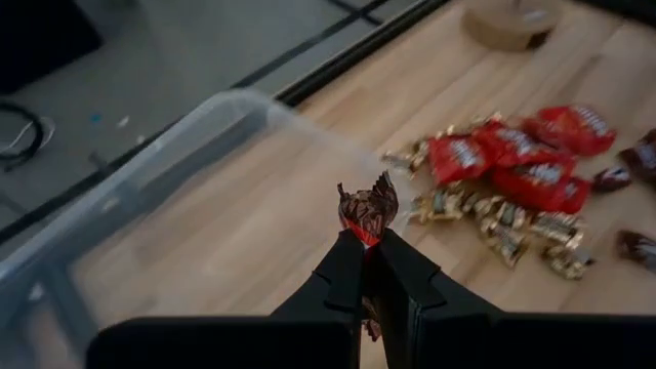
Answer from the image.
Question: What's the range from the camera to the shiny red wrapped candy seen at (368, 209), in centimetres?
Answer: 10.6 centimeters

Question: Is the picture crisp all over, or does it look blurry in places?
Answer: Blurry in places

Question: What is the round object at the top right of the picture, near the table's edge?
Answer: A roll of tan tape

Question: How far apart are the shiny red wrapped candy seen at (368, 209) and the point at (357, 35) in real space, point to point, in centimetres?
Answer: 203.6 centimeters

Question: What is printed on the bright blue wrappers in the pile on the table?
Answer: The wrappers there are red and gold, not blue.

Question: I want the depth gap: how far behind the point at (177, 298) is the point at (62, 67), in centimetres?
Answer: 155.2 centimeters

Question: In terms of depth, which comes first from the camera: the point at (457, 77) or the point at (584, 311)?
Answer: the point at (584, 311)

